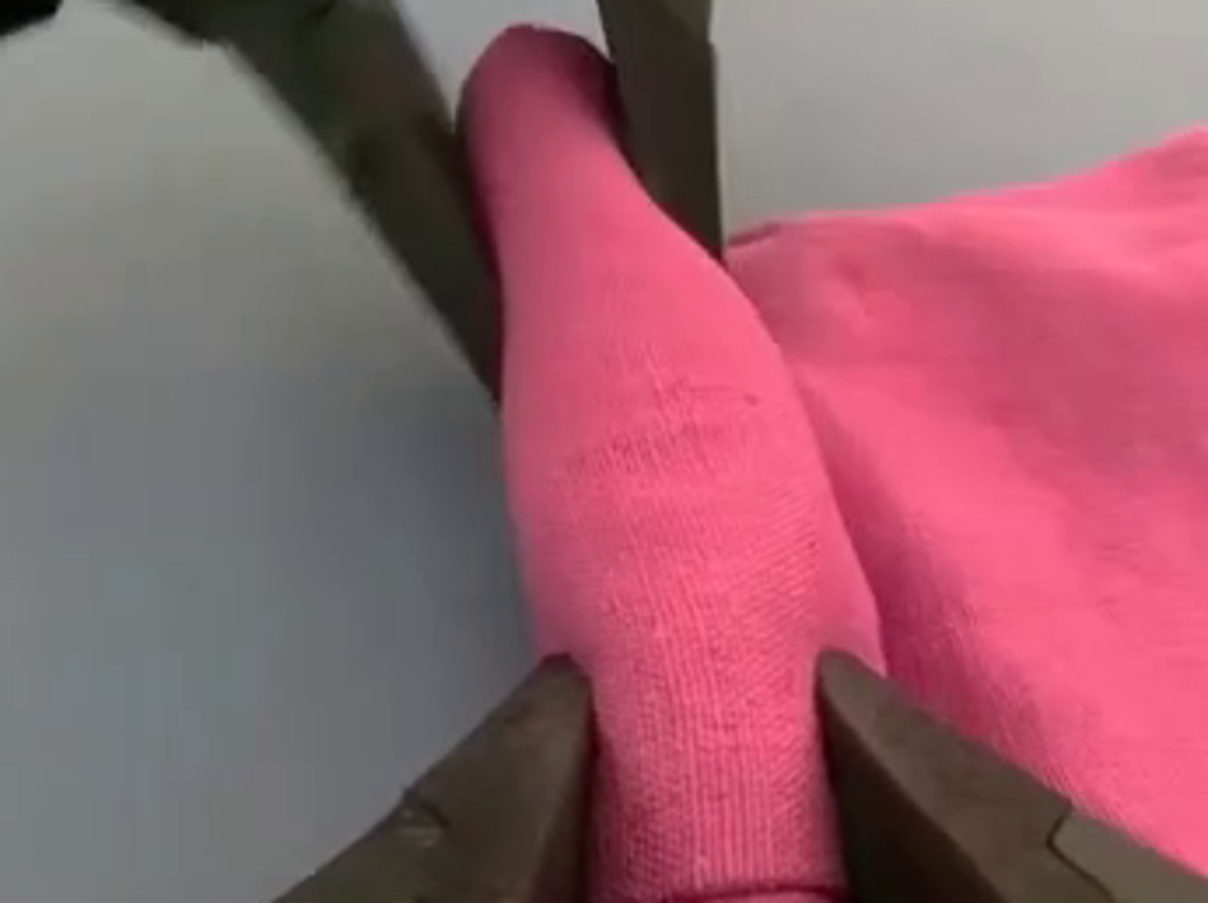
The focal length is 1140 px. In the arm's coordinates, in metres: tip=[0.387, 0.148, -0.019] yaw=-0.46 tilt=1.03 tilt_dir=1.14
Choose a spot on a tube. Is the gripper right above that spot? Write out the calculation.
Tube: pixel (649, 463)
Where the gripper would land: (709, 693)
Error right in the image ~ -0.006 m
Error up in the image ~ 0.012 m
Image right, in the arm's axes = (cos(yaw), sin(yaw)) = (cos(-0.46), sin(-0.46)) = (0.896, -0.444)
Image up, in the arm's axes = (-sin(yaw), cos(yaw)) = (0.444, 0.896)
Move = error right * image right + error up * image up = -0.006 * (0.896, -0.444) + 0.012 * (0.444, 0.896) = (0.000, 0.013) m
Goal = tip + move = (0.387, 0.148) + (0.000, 0.013) = (0.387, 0.161) m
Length of the move = sqrt(0.000**2 + 0.013**2) = 0.013 m
Lined up (within 0.02 m)? 0.013 < 0.02, so yes
